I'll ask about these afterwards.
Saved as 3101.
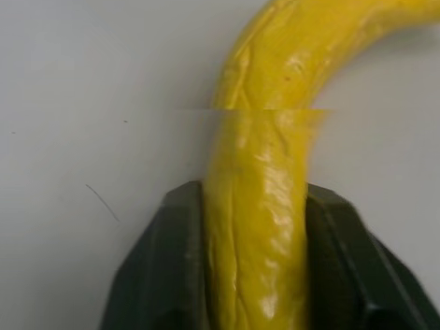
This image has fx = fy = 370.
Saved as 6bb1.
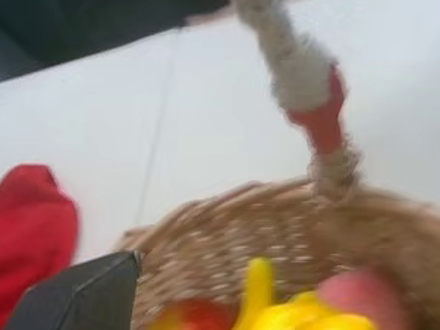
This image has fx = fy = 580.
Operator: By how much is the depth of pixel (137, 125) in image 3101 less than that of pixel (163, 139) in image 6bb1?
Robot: 437 mm.
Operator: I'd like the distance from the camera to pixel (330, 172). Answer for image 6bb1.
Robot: 235 mm.
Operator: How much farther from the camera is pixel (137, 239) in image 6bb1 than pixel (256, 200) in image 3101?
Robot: 183 mm.
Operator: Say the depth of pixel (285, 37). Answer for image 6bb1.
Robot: 187 mm.
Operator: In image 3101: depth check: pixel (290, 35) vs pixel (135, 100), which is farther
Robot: Pixel (135, 100).
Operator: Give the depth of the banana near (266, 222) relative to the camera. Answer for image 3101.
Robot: 73 mm.
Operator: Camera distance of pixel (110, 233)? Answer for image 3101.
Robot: 101 mm.
